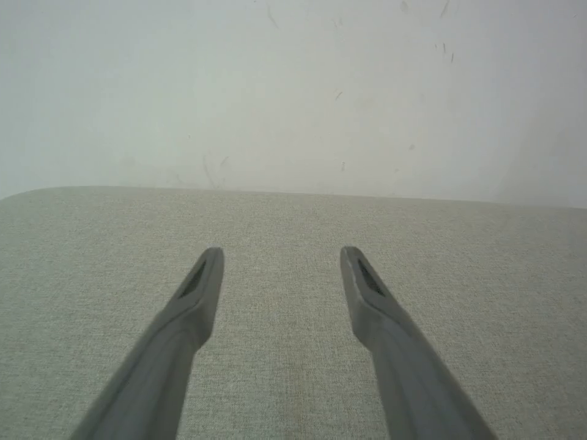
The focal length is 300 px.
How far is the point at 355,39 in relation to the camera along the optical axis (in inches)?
18.41

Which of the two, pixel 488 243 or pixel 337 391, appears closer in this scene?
pixel 337 391

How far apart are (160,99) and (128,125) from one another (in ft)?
0.263

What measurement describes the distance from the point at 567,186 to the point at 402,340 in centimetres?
80.3

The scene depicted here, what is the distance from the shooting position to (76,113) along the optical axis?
0.520 meters

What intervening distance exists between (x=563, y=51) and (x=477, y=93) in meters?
0.151

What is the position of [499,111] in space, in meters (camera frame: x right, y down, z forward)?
(0.376, -0.198, 0.536)

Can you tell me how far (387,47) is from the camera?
0.474m

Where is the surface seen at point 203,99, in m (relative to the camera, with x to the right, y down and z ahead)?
(-0.155, -0.207, 0.514)

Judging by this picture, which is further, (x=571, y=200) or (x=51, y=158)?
(x=571, y=200)

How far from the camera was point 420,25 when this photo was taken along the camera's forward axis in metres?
0.458

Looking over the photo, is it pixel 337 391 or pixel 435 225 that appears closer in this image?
pixel 337 391

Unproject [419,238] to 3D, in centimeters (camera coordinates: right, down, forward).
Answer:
(14.3, 2.1, 34.3)

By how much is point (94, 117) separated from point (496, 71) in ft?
2.310

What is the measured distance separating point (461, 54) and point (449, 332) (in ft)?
1.533

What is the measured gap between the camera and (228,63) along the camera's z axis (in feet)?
1.584

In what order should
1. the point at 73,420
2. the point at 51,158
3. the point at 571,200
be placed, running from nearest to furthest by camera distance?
1. the point at 73,420
2. the point at 51,158
3. the point at 571,200

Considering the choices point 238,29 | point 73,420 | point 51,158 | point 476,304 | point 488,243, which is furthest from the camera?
point 51,158

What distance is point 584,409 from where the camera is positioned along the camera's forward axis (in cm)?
18.8

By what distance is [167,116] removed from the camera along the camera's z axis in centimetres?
52.8

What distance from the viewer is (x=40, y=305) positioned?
0.233m

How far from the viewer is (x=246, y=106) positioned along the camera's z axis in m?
0.521

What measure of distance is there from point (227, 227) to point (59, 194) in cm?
27.1
